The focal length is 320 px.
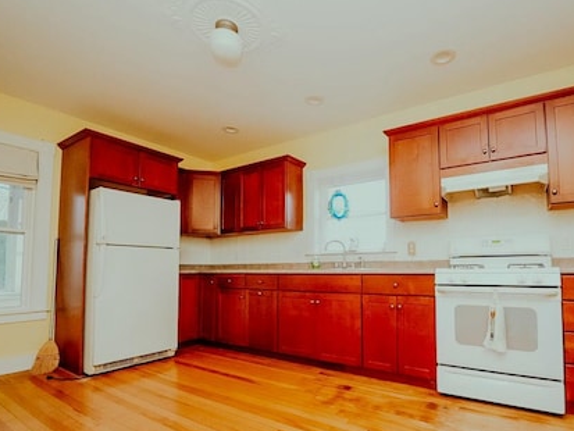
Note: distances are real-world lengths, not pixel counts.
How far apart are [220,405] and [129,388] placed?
86 cm

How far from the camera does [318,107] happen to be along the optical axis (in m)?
3.30

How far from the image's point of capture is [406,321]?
7.52 ft

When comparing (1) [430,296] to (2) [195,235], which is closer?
(1) [430,296]

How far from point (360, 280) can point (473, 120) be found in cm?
157

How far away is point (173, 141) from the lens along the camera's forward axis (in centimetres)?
433

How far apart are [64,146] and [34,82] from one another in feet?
2.02

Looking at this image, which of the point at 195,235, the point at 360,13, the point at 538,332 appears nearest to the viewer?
the point at 538,332

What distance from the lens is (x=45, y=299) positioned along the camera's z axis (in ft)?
11.2

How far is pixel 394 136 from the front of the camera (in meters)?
2.89

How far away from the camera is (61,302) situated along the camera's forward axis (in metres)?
3.36

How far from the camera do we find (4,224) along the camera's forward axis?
134 inches

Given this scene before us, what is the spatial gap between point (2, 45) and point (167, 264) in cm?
199

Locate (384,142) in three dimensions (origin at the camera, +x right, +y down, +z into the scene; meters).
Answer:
(1.06, -0.74, 3.35)

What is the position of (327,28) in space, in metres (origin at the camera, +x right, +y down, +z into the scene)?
(0.30, -1.22, 2.26)

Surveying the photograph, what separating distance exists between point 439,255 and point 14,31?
11.5 ft

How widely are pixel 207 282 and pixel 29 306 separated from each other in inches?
61.4

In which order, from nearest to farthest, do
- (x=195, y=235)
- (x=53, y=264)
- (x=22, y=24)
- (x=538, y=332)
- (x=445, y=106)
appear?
(x=538, y=332) < (x=22, y=24) < (x=445, y=106) < (x=53, y=264) < (x=195, y=235)

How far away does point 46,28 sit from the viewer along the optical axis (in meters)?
2.53

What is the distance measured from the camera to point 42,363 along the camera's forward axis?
3.10m

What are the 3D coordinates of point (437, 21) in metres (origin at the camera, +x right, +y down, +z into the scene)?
(1.00, -1.24, 2.10)

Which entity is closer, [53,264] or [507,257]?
[507,257]
